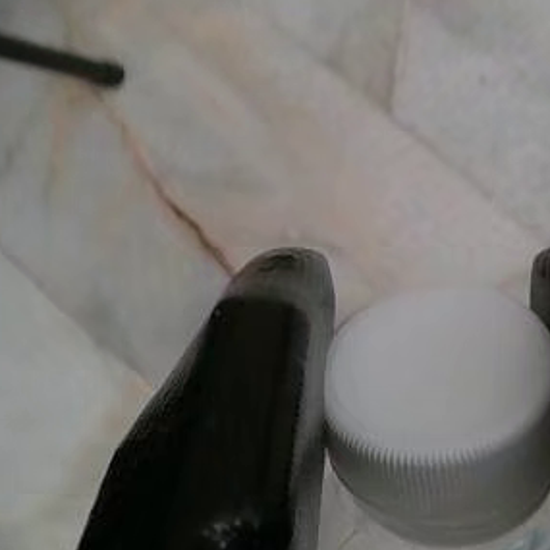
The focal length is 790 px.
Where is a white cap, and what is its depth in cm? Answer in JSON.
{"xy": [442, 400], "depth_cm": 8.4}
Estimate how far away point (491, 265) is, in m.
0.631
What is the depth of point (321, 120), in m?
0.672
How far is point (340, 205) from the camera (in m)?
0.659
